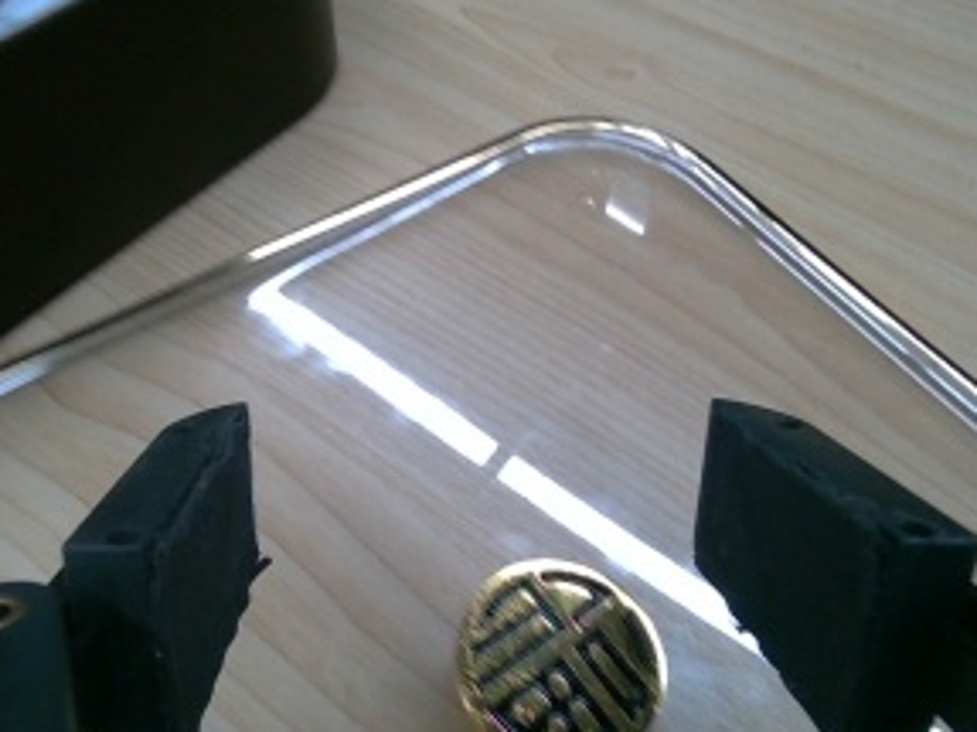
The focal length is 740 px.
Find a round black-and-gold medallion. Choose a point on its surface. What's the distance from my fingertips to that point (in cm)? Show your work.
Where the fingertips would meet: at (472, 441), depth ≈ 11.2 cm
Round black-and-gold medallion: at (563, 662), depth ≈ 11.7 cm
Ahead = object depth − fingertip depth = 11.7 − 11.2 = 0.5 cm
Right of the fingertips ≈ 1.5 cm
Down from the fingertips ≈ 3.5 cm
Straight-line distance = √(ahead² + right² + down²) = √(0.5² + 1.5² + 3.5²) = 3.8 cm
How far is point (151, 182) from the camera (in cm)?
19.6
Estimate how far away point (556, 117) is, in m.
0.23
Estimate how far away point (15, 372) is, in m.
0.18
